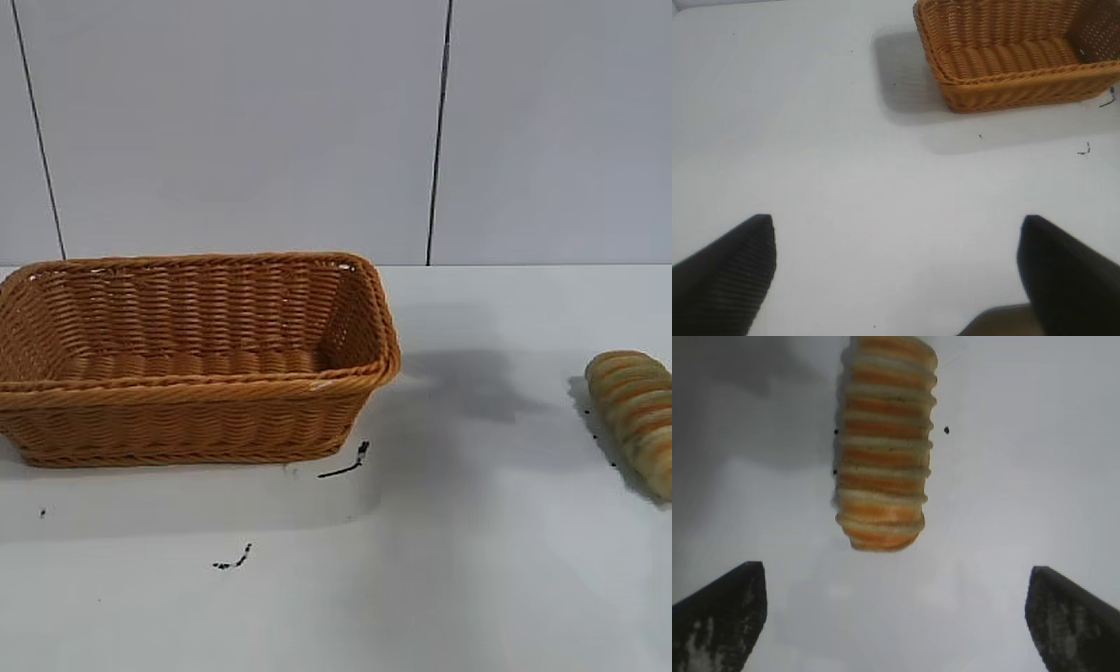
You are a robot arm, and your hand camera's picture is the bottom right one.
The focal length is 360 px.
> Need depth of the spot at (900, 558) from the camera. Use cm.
24.4
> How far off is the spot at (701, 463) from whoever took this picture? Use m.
0.239
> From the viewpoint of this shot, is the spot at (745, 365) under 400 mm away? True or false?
True
